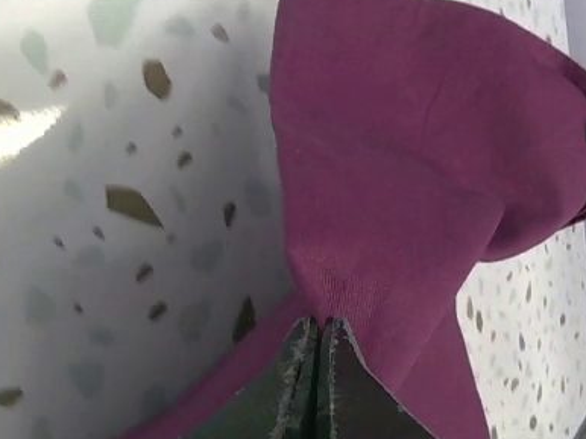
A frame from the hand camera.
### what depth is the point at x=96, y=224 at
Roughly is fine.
266 millimeters

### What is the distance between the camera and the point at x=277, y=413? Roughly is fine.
87 millimeters

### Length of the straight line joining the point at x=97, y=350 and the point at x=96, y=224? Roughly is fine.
55 millimeters

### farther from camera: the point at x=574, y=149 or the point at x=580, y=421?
The point at x=580, y=421

